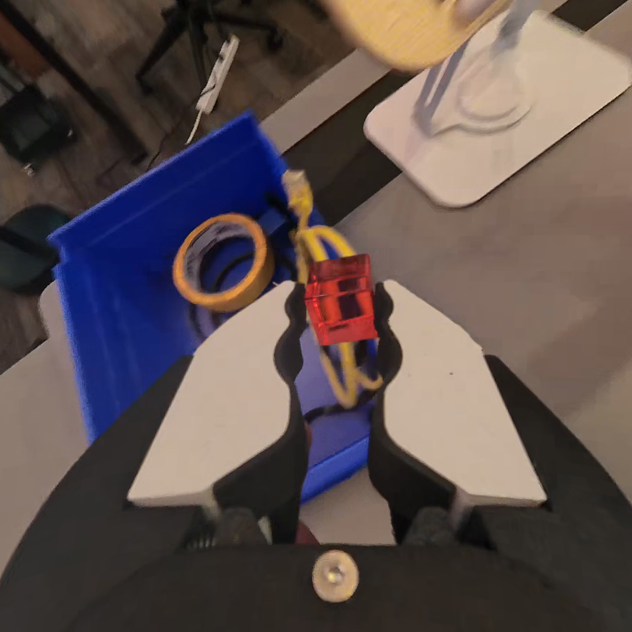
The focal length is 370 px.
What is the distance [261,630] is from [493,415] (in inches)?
2.17

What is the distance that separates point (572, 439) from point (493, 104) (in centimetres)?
40.1

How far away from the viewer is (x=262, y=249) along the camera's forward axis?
1.182ft

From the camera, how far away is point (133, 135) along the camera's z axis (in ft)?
5.38

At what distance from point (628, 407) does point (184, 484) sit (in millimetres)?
324

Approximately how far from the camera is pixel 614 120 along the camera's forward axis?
1.101ft

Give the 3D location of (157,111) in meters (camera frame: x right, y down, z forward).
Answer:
(-0.699, -0.913, 1.702)

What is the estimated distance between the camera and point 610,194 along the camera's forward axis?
1.034 ft

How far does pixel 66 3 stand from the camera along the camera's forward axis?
2241 mm

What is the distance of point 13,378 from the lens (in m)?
0.49

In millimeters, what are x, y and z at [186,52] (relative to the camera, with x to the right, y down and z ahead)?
(-594, -1227, 1774)

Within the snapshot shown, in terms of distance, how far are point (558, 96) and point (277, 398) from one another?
1.440 ft

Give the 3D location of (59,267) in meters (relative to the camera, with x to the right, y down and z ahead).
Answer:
(-0.216, -0.042, 0.331)

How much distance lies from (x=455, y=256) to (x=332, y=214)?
134 millimetres

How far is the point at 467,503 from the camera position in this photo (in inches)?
2.37

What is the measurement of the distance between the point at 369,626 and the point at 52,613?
4.1 centimetres

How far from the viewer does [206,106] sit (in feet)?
4.59

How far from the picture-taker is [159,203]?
35.9cm
